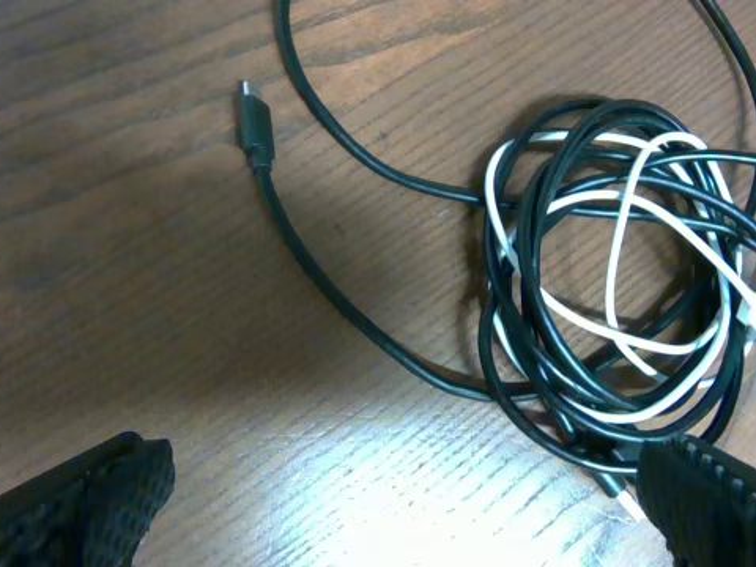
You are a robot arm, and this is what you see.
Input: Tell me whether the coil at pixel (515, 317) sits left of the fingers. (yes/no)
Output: No
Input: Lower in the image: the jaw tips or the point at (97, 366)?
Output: The jaw tips
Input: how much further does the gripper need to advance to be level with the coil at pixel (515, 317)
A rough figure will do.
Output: About 8 cm
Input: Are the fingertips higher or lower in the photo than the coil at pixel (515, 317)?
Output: Lower
